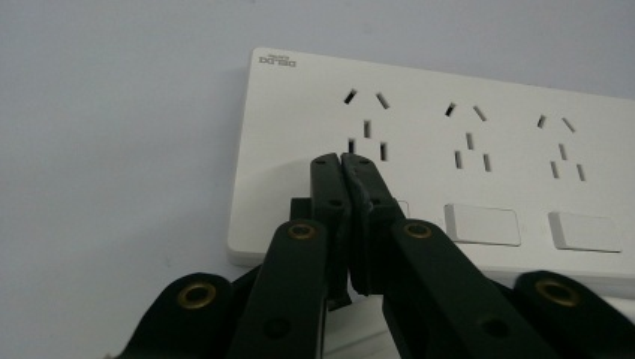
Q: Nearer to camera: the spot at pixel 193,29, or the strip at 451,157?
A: That would be the strip at 451,157.
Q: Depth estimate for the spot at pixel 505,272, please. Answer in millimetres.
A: 119 millimeters from the camera.
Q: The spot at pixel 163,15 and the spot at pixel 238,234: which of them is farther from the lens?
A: The spot at pixel 163,15 is farther.
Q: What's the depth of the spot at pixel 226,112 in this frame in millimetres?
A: About 149 millimeters.
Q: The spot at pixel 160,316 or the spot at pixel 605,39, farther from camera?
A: The spot at pixel 605,39, by depth.
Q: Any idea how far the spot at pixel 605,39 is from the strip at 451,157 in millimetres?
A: About 171 millimeters, straight-line.
